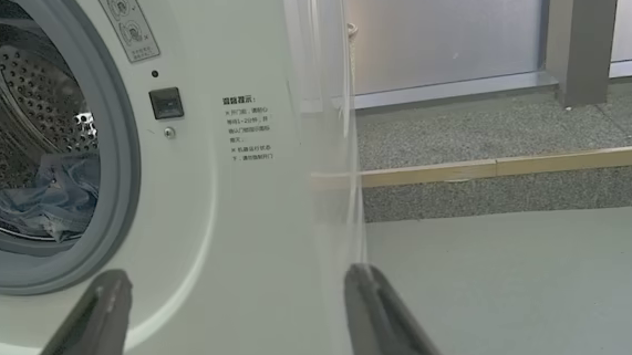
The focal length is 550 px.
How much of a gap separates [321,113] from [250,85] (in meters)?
0.11

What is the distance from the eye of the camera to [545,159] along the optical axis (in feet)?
3.55

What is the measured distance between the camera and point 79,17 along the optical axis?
14.95 inches

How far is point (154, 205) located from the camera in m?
0.44

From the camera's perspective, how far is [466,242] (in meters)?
1.06

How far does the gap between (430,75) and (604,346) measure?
74.1 cm

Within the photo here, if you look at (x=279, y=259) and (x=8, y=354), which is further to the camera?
(x=8, y=354)

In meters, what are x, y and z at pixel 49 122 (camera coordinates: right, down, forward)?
(-0.416, -0.088, 0.807)

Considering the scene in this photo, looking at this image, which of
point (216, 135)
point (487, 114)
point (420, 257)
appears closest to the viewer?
point (216, 135)

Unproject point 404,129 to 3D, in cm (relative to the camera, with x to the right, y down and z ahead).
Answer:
(19.0, -10.4, 126.2)

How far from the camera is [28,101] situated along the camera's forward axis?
79.1cm

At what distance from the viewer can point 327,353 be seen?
0.47m

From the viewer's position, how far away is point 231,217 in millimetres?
416

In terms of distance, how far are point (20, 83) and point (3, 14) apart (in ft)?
0.35

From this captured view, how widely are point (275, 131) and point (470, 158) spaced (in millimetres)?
793

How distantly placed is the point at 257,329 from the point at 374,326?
39.2cm

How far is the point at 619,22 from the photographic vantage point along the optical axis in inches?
49.86

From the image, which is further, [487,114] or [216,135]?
[487,114]

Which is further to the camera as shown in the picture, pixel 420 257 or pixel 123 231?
pixel 420 257

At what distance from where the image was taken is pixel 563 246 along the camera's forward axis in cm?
101.7

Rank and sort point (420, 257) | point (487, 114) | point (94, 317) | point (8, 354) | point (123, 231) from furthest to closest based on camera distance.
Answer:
point (487, 114) > point (420, 257) > point (8, 354) > point (123, 231) > point (94, 317)

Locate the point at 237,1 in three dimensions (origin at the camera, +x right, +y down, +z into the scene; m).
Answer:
(-0.051, -0.112, 0.350)

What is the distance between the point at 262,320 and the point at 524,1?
106.1 centimetres
